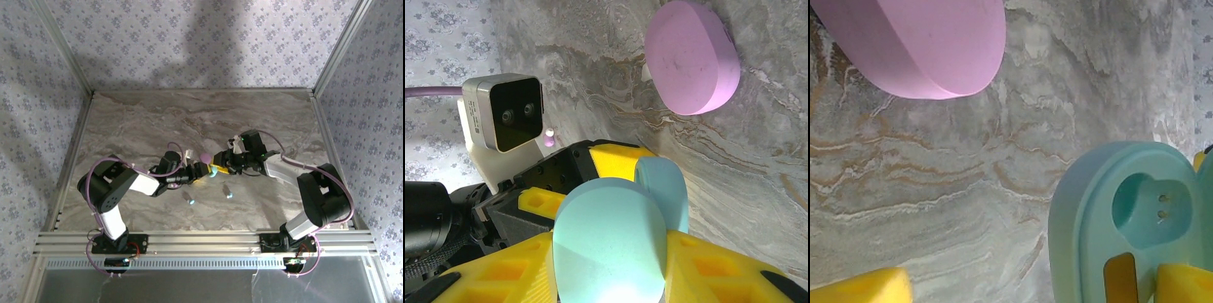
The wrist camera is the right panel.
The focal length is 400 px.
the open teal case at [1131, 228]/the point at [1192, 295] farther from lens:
open teal case at [1131, 228]
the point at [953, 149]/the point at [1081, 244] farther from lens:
point at [953, 149]
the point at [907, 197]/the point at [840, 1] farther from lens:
point at [907, 197]
